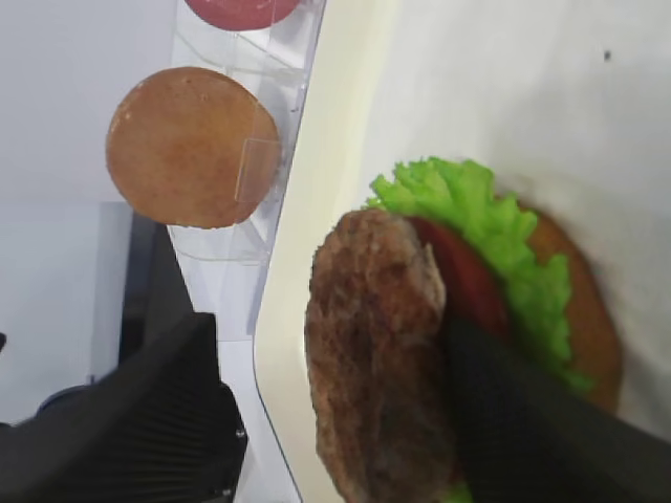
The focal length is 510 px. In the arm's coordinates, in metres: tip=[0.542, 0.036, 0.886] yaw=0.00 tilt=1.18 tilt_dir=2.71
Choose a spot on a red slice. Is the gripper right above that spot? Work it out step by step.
Red slice: pixel (467, 288)
Spot straight below the gripper: (380, 337)
Error right in the image ≈ 0.012 m
Error up in the image ≈ 0.013 m
Image right, in the arm's axes = (cos(yaw), sin(yaw)) = (cos(0.00), sin(0.00)) = (1.000, 0.000)
Image up, in the arm's axes = (-sin(yaw), cos(yaw)) = (0.000, 1.000)
Move = error right × image right + error up × image up = 0.012 × (1.000, 0.000) + 0.013 × (0.000, 1.000) = (0.012, 0.013) m
Goal = tip + move = (0.542, 0.036) + (0.012, 0.013) = (0.554, 0.049) m
Distance to move = √(0.012² + 0.013²) = 0.018 m
Lined up (within 0.02 m)? 0.018 < 0.02, so yes
